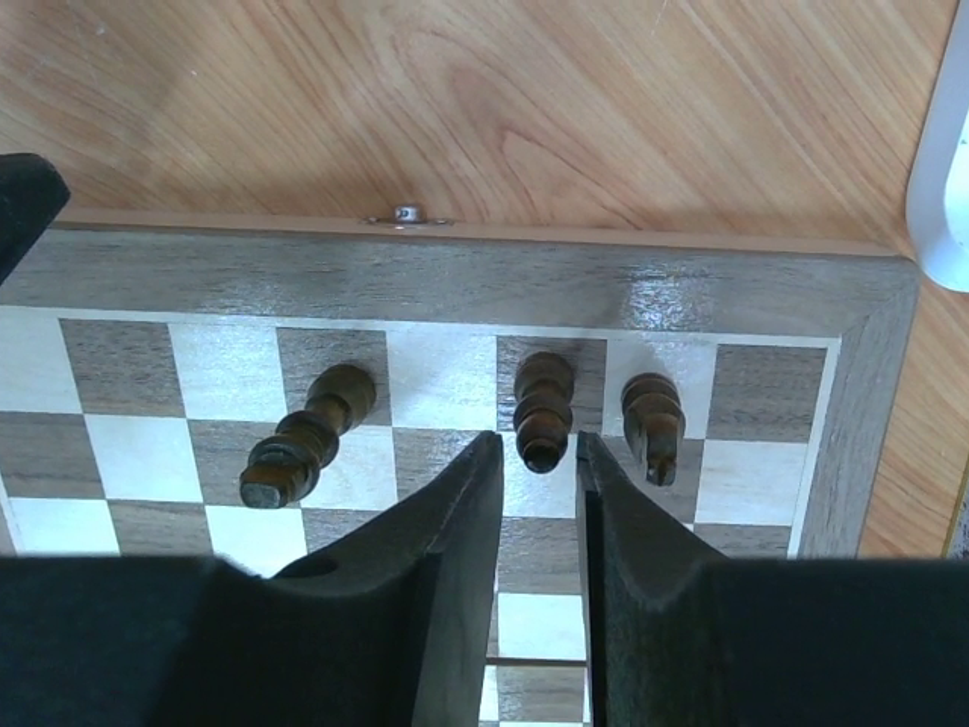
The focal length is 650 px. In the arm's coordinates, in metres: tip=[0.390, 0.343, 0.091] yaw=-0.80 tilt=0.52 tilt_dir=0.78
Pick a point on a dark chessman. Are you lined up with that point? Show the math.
Dark chessman: pixel (544, 406)
Going straight down, the gripper lands at: (539, 438)
Error right in the picture ≈ 0.000 m
Error up in the picture ≈ 0.004 m
Picture right, in the arm's axes = (cos(yaw), sin(yaw)) = (cos(-0.80), sin(-0.80)) = (0.697, -0.717)
Picture up, in the arm's axes = (-sin(yaw), cos(yaw)) = (0.717, 0.697)
Move = error right * picture right + error up * picture up = 0.000 * (0.697, -0.717) + 0.004 * (0.717, 0.697) = (0.003, 0.003) m
New position = tip + move = (0.390, 0.343) + (0.003, 0.003) = (0.393, 0.346) m
Distance to move = sqrt(0.003^2 + 0.003^2) = 0.004 m
Lined up (within 0.02 m)? 0.004 < 0.02, so yes
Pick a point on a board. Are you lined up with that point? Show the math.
Board: pixel (444, 280)
Going straight down, the gripper lands at: (539, 438)
Error right in the picture ≈ -0.027 m
Error up in the picture ≈ 0.029 m
Picture right, in the arm's axes = (cos(yaw), sin(yaw)) = (cos(-0.80), sin(-0.80)) = (0.697, -0.717)
Picture up, in the arm's axes = (-sin(yaw), cos(yaw)) = (0.717, 0.697)
Move = error right * picture right + error up * picture up = -0.027 * (0.697, -0.717) + 0.029 * (0.717, 0.697) = (0.002, 0.040) m
New position = tip + move = (0.390, 0.343) + (0.002, 0.040) = (0.392, 0.383) m
Distance to move = sqrt(0.002^2 + 0.040^2) = 0.040 m
Lined up (within 0.02 m)? 0.040 >= 0.02, so no
